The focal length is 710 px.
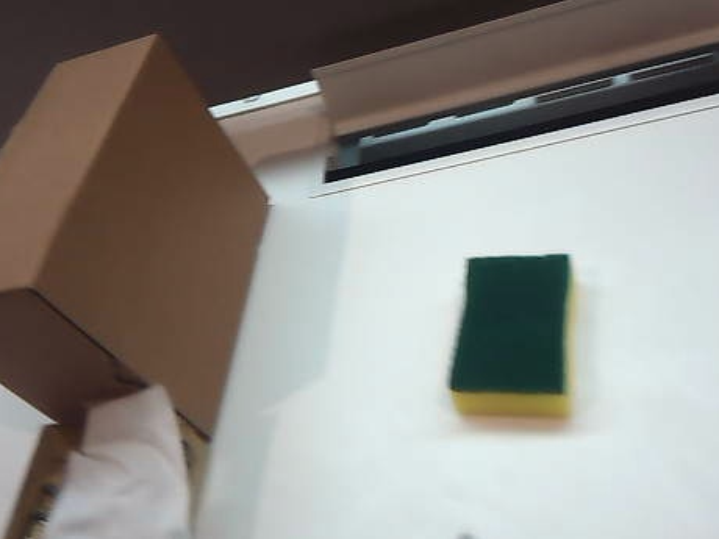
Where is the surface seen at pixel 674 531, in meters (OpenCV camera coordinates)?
(0.160, 0.133, 0.354)

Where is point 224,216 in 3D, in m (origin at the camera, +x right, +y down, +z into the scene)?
(-0.104, -0.041, 0.556)

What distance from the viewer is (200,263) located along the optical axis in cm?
51.3

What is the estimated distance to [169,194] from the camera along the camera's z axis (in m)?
0.494

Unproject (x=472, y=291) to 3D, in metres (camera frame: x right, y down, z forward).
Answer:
(0.075, 0.014, 0.463)

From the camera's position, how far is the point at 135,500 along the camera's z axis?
410 mm

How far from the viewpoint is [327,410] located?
477 mm

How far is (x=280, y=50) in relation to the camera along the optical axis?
683 mm

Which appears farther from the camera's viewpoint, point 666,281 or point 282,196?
point 282,196

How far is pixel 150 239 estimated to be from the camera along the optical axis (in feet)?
1.527

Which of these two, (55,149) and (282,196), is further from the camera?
(282,196)

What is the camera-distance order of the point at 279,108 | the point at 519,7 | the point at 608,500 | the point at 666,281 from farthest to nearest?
the point at 279,108
the point at 519,7
the point at 666,281
the point at 608,500

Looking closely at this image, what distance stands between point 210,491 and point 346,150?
33.1 cm

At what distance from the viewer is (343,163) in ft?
2.133

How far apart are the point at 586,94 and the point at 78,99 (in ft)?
1.317

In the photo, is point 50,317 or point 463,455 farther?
point 463,455

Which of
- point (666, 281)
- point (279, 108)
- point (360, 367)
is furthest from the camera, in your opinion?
point (279, 108)

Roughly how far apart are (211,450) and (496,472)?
19.6 cm

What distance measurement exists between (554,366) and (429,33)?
1.235ft

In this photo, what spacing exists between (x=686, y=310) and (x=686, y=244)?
0.180 ft

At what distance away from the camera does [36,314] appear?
15.29 inches

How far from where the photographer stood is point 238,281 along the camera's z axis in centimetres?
56.0

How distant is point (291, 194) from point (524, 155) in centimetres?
20.9
